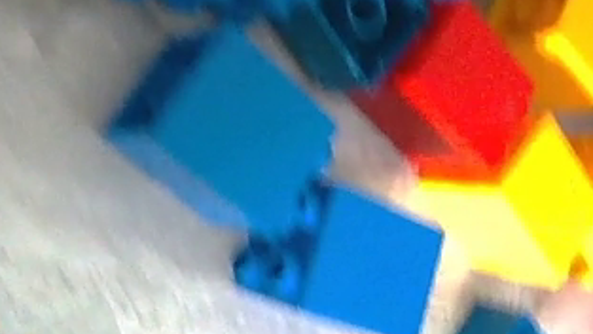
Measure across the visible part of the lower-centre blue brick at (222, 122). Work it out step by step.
Physical size ≈ 4.8 cm
Endpoints: (150, 66), (304, 186)
Size in pixels = √((304 − 150)² + (186 − 66)²) = 195 px
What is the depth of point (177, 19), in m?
0.193
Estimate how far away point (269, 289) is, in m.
0.182
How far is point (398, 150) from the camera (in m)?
0.228
